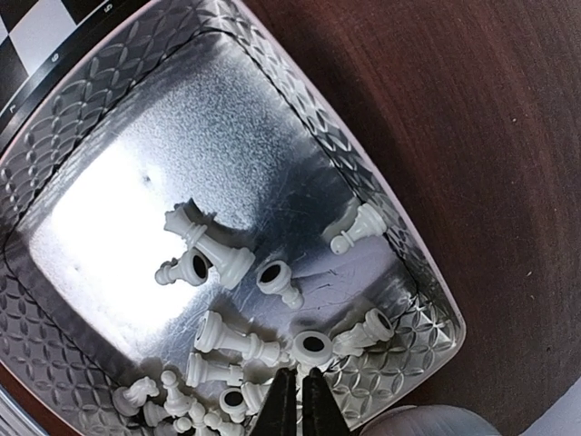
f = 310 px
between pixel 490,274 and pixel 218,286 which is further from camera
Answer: Pixel 490,274 is further away.
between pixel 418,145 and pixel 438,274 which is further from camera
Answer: Pixel 418,145 is further away.
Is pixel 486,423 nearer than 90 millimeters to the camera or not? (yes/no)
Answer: no
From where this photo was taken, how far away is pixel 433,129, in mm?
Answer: 139 millimeters from the camera.
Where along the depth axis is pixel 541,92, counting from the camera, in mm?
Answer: Depth: 144 millimeters.
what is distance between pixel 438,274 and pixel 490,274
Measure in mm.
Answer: Just about 97 millimeters.
